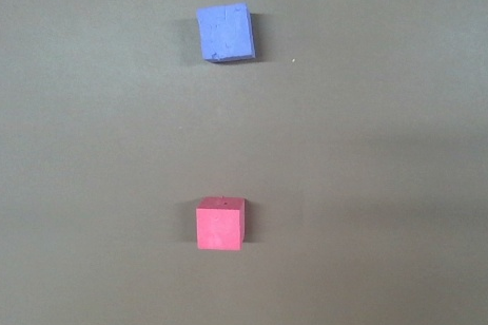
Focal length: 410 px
Q: the cube at pixel (226, 27), width
A: Just about 6.2 centimeters.
Q: From this vantage point, how far off is the cube at pixel (226, 27)?
A: 49.3 centimeters, roughly.
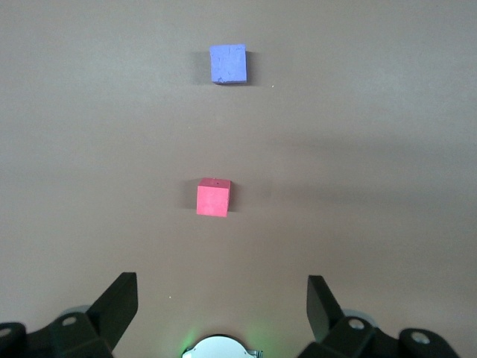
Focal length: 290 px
Q: the purple-blue cube at pixel (227, 57), width
A: Just about 5.9 centimeters.
Q: From this vantage point, how far off is the purple-blue cube at pixel (227, 57)?
A: 49.3 centimeters, roughly.
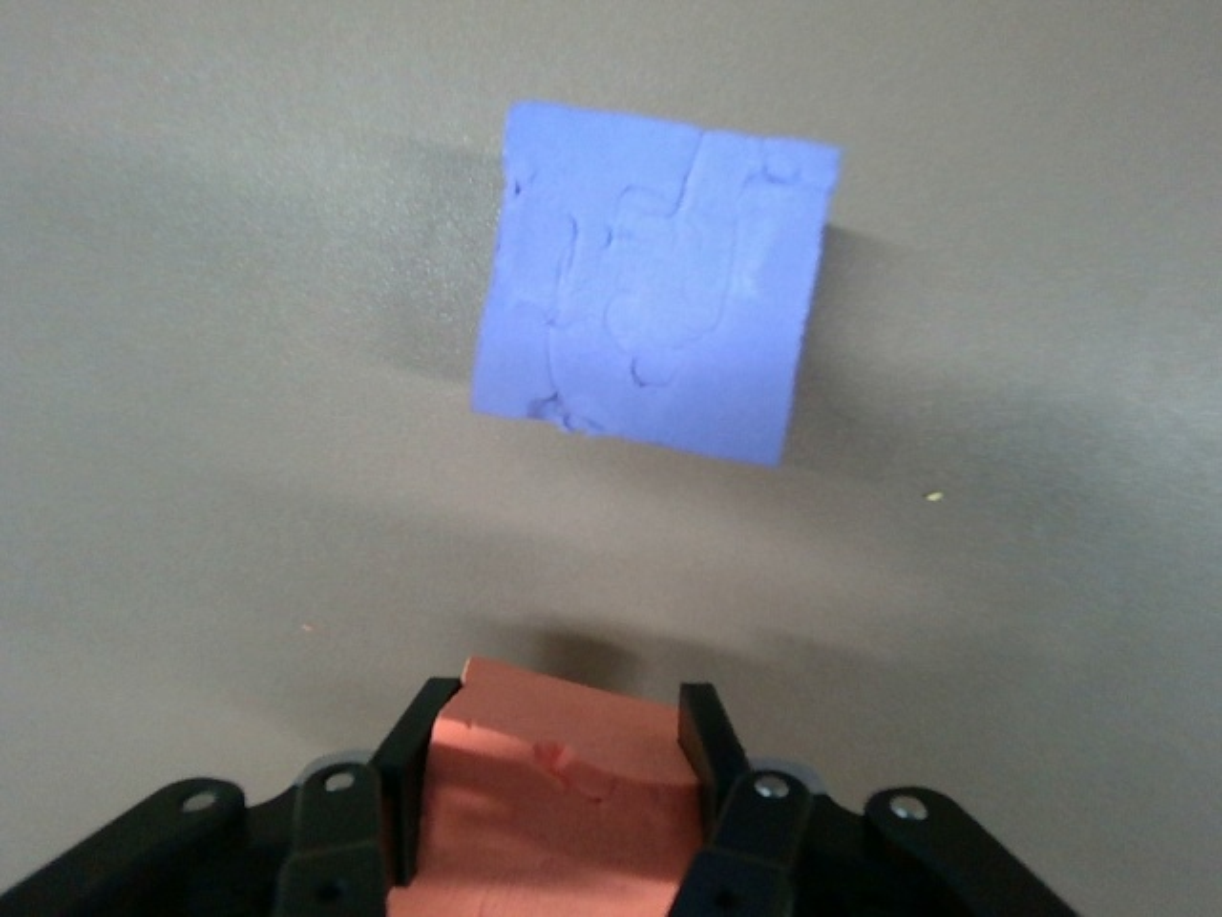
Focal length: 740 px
Q: From this vantage point, how far off is the orange block at pixel (562, 807)?
A: 14.6 centimeters, roughly.
